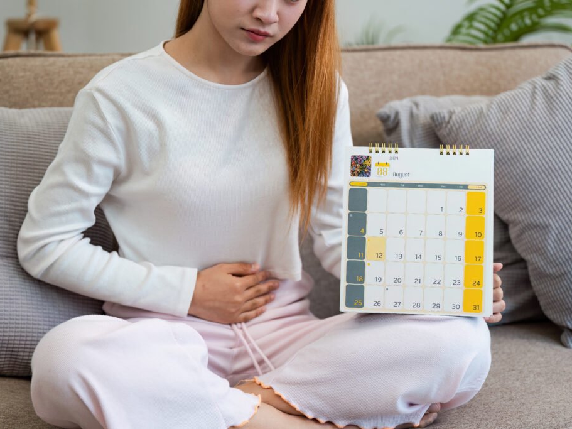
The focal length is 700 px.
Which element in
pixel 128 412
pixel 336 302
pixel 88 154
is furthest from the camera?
pixel 336 302

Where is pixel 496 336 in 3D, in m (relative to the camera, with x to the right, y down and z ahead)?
(0.39, 0.23, 1.31)

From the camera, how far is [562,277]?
4.10 feet

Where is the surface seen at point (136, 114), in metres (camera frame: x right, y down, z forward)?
(-0.23, -0.15, 1.07)

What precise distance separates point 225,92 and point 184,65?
3.0 inches

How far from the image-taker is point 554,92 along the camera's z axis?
1.30m

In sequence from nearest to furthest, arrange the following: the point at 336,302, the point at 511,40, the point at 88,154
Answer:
the point at 88,154 → the point at 336,302 → the point at 511,40

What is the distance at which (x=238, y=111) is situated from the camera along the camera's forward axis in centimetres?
113

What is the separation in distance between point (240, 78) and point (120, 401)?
0.55 metres

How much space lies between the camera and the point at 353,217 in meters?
0.97

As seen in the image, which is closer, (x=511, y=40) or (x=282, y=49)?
(x=282, y=49)

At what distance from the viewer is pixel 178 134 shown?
1.08 m

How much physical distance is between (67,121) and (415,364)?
2.34 feet

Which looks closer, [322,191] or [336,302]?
[322,191]

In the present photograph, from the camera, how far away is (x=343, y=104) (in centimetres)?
120

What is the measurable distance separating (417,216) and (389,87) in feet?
1.96

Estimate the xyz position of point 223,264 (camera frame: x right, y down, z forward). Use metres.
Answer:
(-0.10, 0.08, 1.14)

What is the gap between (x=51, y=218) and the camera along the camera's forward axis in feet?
3.44

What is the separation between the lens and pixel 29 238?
1.05m

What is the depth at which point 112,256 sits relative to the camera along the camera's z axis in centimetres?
109

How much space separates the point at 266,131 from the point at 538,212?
0.51 m

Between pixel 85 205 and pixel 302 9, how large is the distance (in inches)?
17.3

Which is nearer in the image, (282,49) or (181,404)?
(181,404)
